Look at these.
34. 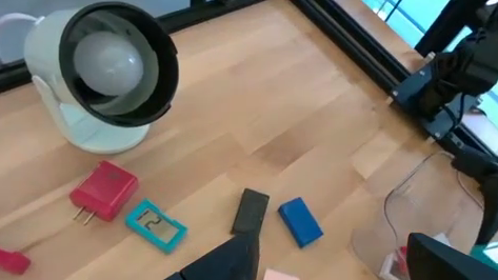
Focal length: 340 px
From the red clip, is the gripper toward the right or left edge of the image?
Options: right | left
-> right
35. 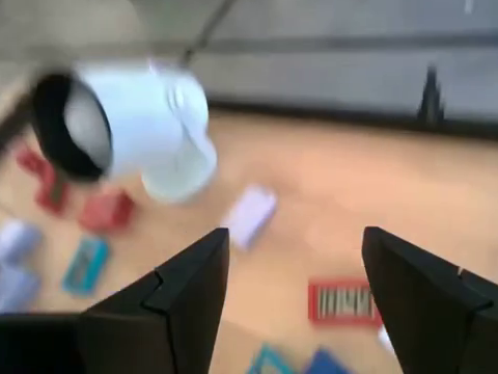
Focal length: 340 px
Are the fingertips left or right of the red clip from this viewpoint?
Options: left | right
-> left
